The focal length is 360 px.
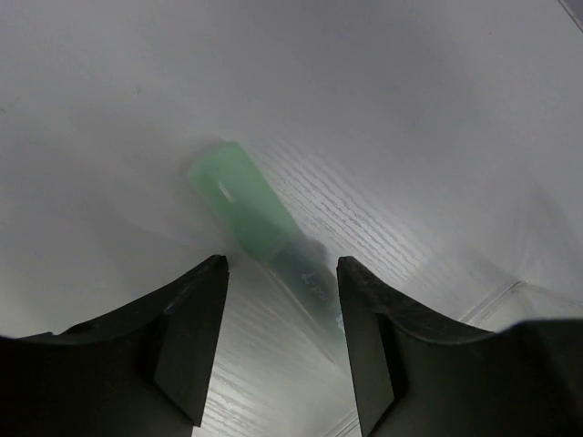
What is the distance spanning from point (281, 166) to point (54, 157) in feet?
0.275

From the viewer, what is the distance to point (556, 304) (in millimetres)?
186

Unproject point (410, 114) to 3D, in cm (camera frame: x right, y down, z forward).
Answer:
(5.1, -4.8, 15.5)

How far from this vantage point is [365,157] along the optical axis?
0.153 meters

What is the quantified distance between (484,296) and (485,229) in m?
0.034

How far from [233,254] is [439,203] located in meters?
0.096

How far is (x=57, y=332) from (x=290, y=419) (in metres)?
0.105

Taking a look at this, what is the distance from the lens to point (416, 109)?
15.5cm

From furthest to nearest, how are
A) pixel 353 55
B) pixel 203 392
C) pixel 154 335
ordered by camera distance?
pixel 353 55, pixel 203 392, pixel 154 335

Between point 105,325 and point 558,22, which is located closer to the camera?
point 105,325

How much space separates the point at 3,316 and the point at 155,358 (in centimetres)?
9.7

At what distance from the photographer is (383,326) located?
0.248 feet

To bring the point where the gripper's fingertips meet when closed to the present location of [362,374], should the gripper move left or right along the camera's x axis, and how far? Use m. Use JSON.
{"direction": "right", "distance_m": 0.024}

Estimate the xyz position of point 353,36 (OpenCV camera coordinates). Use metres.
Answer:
(0.025, -0.077, 0.145)

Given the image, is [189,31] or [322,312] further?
[322,312]

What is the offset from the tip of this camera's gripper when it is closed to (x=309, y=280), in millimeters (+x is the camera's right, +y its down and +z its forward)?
(12, 9, 7)

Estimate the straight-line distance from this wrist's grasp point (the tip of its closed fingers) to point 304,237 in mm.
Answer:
15

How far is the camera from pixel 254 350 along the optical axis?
15.5 cm

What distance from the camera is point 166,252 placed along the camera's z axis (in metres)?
0.141

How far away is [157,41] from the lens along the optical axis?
130mm

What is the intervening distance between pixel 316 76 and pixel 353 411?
15.3cm

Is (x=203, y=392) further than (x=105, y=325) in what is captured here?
Yes

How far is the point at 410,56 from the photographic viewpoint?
5.96 inches

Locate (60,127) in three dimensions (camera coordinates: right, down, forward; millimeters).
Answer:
(-84, -35, 127)

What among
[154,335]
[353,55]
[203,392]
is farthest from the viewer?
[353,55]

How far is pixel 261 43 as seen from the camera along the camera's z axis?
13.8 cm

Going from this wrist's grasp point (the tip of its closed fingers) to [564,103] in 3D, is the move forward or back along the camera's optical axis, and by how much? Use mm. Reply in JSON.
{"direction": "forward", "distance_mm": 21}
